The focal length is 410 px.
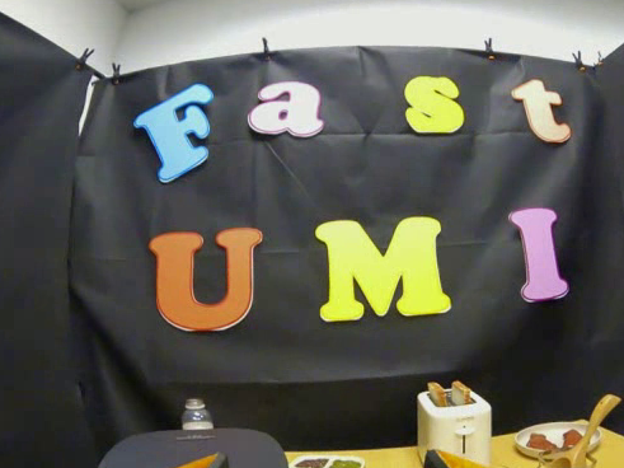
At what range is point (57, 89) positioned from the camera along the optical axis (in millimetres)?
1081

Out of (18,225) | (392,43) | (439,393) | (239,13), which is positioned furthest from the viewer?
(239,13)

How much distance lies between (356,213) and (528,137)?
66.0 cm

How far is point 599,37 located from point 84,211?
9.007 ft

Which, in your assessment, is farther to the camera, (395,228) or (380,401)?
(395,228)

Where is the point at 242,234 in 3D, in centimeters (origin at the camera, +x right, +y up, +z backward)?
(-19.4, 0.0, -111.4)

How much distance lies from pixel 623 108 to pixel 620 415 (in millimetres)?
1208

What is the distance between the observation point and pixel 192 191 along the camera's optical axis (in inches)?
45.99

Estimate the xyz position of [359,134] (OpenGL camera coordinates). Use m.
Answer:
(0.141, 0.353, -1.218)

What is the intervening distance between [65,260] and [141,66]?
88.5cm

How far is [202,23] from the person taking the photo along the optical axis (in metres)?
2.145

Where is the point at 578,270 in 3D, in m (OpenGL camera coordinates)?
(0.798, -0.100, -1.024)

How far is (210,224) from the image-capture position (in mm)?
1128

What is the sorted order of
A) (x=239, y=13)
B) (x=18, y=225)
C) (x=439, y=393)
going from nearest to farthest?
(x=439, y=393) → (x=18, y=225) → (x=239, y=13)

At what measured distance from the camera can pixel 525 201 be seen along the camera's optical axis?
1106 mm

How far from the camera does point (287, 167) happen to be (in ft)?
3.881

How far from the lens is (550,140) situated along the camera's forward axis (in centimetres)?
115.8

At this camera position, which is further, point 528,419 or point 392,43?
point 392,43

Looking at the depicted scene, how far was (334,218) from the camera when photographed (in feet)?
3.693

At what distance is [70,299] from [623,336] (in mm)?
1657

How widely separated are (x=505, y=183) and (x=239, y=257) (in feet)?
2.698

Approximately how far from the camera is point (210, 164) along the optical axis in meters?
1.194

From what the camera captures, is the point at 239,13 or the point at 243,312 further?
the point at 239,13
